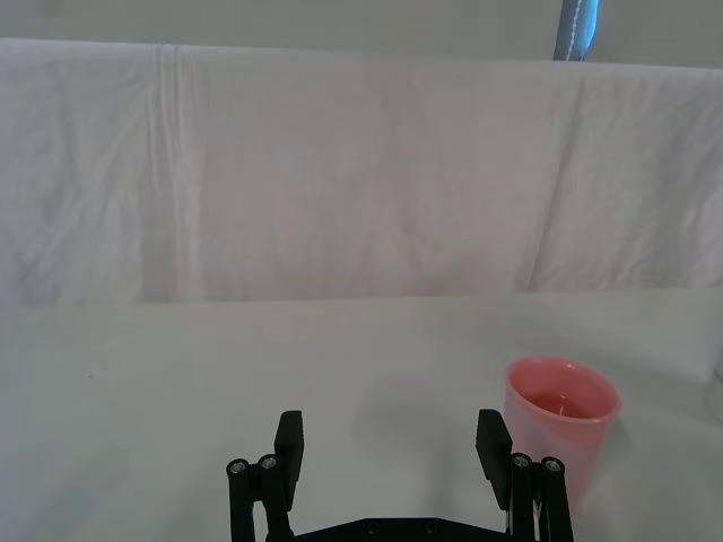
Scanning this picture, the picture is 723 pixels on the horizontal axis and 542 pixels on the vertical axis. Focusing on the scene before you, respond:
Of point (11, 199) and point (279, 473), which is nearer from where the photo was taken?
point (279, 473)

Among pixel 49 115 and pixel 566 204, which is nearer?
pixel 49 115

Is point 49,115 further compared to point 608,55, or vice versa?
point 608,55

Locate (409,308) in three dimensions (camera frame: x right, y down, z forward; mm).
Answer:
(56, 48, 568)

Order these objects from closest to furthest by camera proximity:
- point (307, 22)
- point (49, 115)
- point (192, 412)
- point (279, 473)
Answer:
point (279, 473) → point (192, 412) → point (49, 115) → point (307, 22)

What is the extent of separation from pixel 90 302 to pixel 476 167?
55.1cm

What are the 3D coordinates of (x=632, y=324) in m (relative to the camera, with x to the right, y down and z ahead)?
(0.322, 0.065, 0.537)

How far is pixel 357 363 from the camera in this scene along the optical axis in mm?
448

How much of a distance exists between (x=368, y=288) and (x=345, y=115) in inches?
9.50

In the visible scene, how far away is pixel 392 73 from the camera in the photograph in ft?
1.738

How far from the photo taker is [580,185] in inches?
24.48

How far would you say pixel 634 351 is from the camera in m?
0.479

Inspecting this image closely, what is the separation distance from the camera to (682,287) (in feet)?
2.245

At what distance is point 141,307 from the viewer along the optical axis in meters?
0.562

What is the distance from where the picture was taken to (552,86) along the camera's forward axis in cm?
55.9

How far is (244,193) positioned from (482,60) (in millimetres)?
337

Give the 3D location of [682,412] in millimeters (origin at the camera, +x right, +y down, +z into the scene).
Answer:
(277, 124, 387)

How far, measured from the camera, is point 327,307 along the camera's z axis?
56.8cm

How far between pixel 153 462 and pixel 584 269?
62.2cm

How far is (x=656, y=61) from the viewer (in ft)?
2.218

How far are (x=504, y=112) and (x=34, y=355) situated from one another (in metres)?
0.597

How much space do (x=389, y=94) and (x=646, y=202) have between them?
41.0 centimetres

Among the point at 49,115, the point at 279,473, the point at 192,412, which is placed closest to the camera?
the point at 279,473
